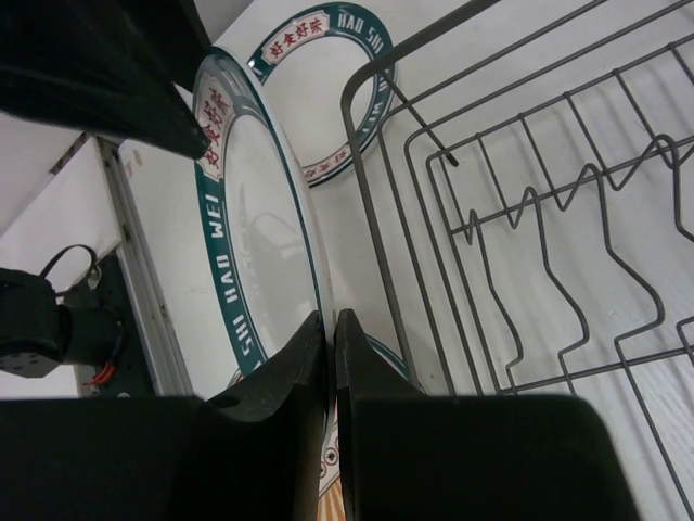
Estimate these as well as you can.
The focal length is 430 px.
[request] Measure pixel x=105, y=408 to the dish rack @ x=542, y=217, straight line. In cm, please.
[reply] approximately 30.4 cm
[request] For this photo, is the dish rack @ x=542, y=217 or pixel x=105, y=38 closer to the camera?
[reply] pixel x=105, y=38
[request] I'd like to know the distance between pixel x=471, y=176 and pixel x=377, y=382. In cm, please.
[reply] approximately 27.1 cm
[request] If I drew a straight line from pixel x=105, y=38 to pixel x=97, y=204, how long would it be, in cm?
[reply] approximately 47.8 cm
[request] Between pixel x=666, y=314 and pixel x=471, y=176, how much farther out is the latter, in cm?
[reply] approximately 7.5 cm
